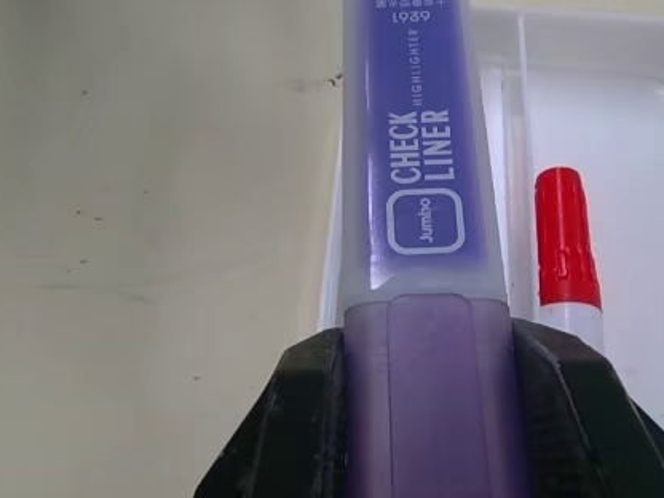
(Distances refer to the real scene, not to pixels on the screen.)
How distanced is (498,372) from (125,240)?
0.091 metres

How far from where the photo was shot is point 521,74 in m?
0.159

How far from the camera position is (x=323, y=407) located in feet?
0.237

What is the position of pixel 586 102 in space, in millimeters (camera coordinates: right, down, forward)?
(65, -37, 159)

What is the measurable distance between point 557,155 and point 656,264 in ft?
0.113

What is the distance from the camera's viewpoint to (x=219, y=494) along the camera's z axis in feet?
0.212

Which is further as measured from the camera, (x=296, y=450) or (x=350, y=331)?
(x=350, y=331)

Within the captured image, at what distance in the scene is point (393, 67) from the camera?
0.118 m

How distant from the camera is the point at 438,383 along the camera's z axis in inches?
3.38

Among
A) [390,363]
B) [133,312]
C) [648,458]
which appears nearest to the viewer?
[648,458]

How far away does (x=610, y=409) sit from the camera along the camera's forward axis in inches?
2.64

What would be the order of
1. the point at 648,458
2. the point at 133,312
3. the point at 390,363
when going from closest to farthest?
the point at 648,458 < the point at 390,363 < the point at 133,312

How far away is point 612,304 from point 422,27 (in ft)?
0.233

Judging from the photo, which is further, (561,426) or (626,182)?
(626,182)

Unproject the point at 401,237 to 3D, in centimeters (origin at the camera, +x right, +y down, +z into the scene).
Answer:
(1.1, -0.2, 10.1)

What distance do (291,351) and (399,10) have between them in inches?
2.88

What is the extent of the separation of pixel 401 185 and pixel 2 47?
0.122 metres

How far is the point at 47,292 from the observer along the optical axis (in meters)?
0.137

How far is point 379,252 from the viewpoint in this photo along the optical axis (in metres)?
0.100

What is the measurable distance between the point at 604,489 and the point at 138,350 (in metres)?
0.098

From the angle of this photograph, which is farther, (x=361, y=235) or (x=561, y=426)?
(x=361, y=235)

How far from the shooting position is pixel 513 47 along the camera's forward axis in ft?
0.527

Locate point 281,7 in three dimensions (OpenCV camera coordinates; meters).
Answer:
(-0.014, -0.067, 0.178)
